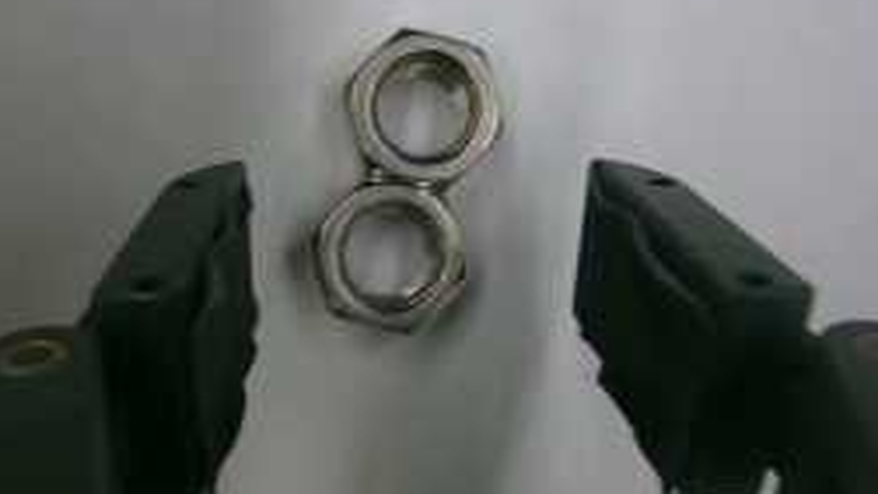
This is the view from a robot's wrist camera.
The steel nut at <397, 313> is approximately 0.022 m in width.
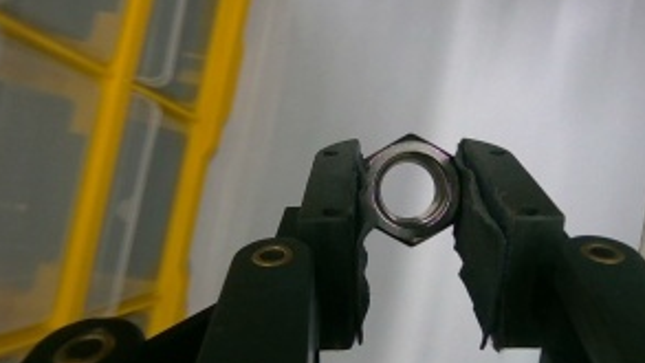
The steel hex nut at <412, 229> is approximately 0.022 m in width.
